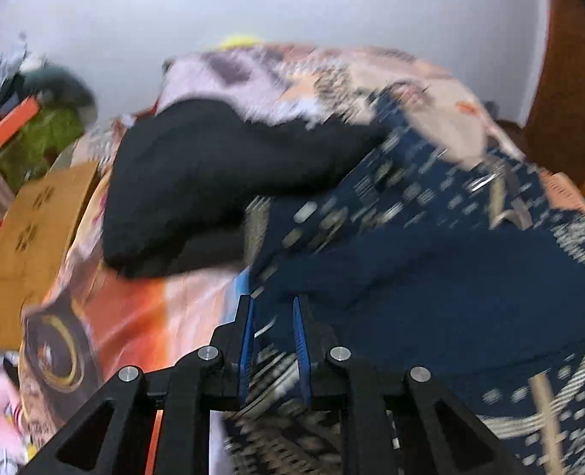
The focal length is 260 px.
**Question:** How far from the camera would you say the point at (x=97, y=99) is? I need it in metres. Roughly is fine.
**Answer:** About 1.02 metres.

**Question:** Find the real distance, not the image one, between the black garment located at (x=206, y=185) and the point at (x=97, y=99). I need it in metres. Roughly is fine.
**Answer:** About 1.52 metres.

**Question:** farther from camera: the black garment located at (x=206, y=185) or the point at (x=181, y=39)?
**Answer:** The point at (x=181, y=39).

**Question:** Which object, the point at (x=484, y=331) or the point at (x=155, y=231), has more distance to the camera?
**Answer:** The point at (x=155, y=231).

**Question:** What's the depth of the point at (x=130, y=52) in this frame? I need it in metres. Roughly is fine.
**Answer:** About 0.88 metres.

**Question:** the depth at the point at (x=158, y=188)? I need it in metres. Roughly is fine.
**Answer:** About 0.18 metres.

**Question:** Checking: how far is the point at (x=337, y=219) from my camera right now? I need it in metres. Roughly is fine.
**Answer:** About 0.17 metres.

